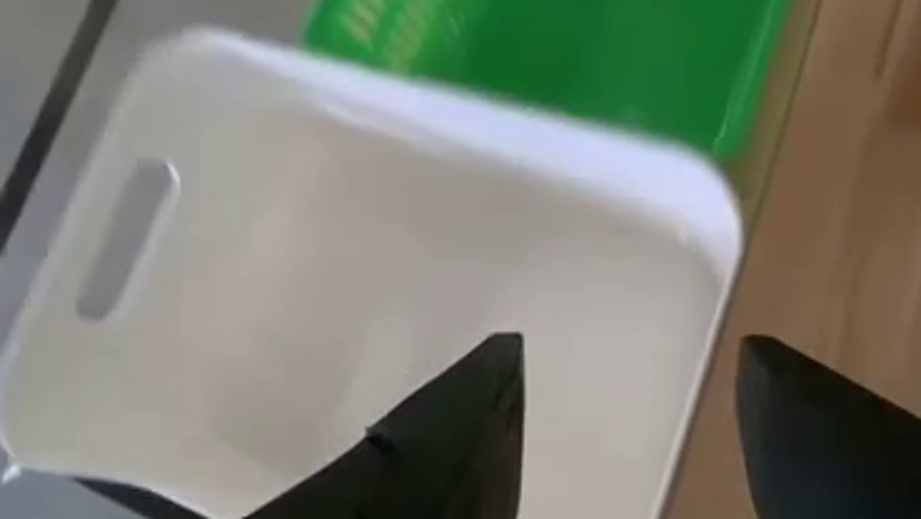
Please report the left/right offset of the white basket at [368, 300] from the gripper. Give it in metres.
left by 0.089 metres
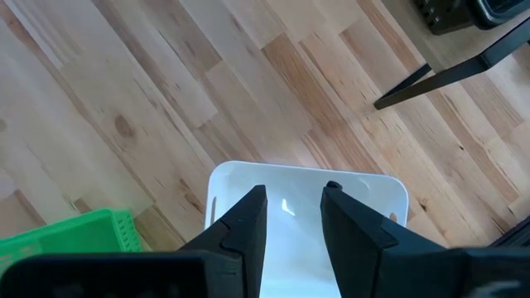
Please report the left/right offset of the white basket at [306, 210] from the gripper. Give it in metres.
right by 0.035 metres
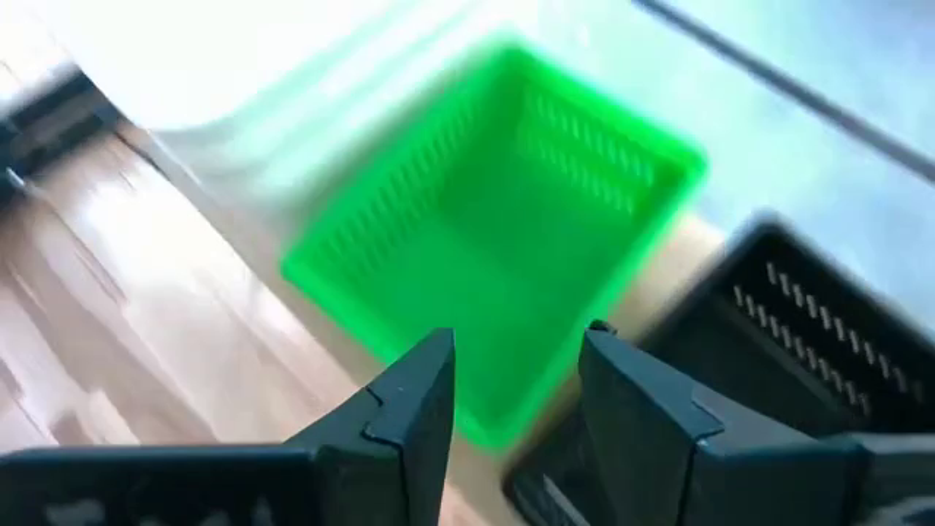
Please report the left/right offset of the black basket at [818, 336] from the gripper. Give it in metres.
right by 0.142 metres
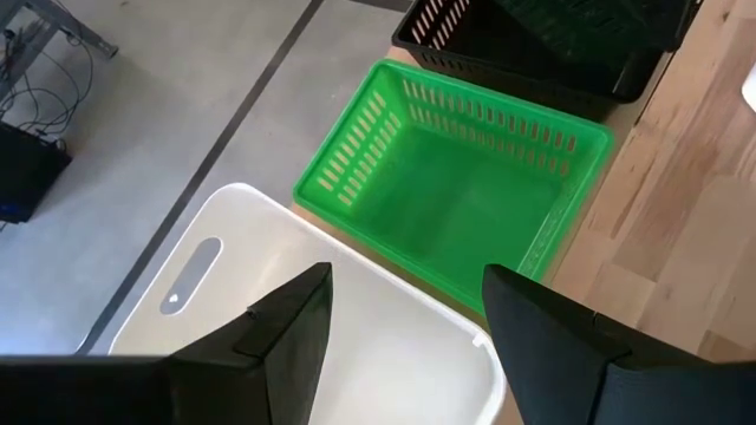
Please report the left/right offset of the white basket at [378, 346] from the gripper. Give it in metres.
left by 0.012 metres
